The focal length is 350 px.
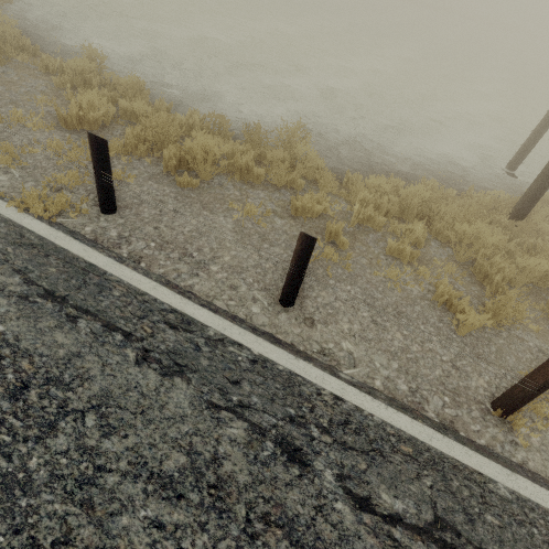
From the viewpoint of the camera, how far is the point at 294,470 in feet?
8.76

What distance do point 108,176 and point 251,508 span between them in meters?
3.71

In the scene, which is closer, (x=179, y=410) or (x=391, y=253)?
(x=179, y=410)

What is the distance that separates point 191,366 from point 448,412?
2.52 m

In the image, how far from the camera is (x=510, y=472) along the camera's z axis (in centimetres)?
300

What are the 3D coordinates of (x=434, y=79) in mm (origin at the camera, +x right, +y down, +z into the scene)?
(7912, -9585, 16622)

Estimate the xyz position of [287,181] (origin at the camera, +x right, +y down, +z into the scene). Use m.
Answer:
(0.23, -1.59, 5.94)

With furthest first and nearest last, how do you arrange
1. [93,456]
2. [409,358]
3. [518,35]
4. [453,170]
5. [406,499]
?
[518,35], [453,170], [409,358], [406,499], [93,456]

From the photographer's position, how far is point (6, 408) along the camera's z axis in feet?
8.57

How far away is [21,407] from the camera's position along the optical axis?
2.64 metres

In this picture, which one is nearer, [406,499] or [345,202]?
[406,499]

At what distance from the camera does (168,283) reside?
12.6ft

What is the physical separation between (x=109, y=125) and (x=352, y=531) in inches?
262

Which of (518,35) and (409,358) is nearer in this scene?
(409,358)

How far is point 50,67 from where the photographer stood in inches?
284

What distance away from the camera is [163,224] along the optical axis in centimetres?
465

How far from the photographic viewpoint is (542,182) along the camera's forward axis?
234 inches

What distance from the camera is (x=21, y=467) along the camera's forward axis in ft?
7.81

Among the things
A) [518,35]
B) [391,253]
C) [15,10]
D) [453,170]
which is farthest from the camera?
[518,35]

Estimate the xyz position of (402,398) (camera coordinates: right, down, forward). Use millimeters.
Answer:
(1271, 1216, 3444)

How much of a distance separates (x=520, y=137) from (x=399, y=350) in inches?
503

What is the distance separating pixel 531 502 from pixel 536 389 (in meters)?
0.91
